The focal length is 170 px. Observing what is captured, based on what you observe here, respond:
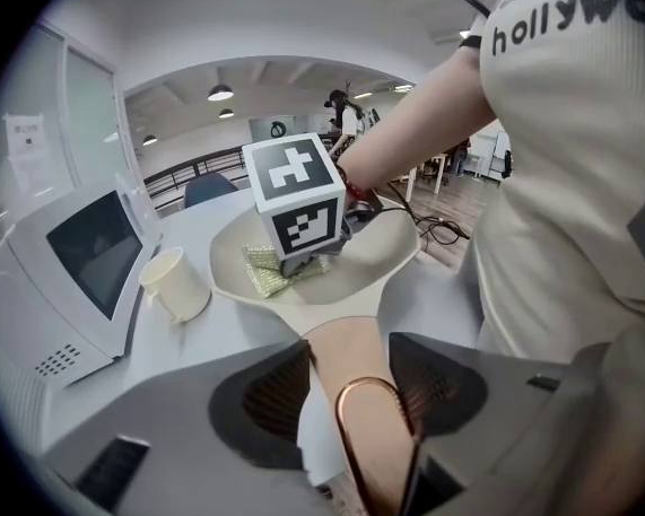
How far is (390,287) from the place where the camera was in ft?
0.82

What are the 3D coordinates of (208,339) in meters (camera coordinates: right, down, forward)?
(-0.170, 0.119, 0.219)

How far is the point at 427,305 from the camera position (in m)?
0.21

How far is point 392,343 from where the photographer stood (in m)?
0.10

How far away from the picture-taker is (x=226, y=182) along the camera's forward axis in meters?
1.21

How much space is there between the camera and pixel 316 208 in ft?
0.41

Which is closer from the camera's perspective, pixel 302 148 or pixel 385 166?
pixel 302 148

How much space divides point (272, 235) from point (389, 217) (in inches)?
9.37

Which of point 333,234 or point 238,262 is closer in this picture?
point 333,234

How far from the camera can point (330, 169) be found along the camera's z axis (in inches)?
4.88

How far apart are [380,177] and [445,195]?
10.921 feet

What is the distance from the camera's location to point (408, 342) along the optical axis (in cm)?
8.6

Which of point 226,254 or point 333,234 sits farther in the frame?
point 226,254

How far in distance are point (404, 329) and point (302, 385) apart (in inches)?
6.08

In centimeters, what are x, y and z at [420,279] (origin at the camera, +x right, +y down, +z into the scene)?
(16.2, 3.7, 25.3)

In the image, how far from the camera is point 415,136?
14.0 centimetres

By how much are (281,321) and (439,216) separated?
8.201ft

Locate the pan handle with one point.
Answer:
(346, 349)
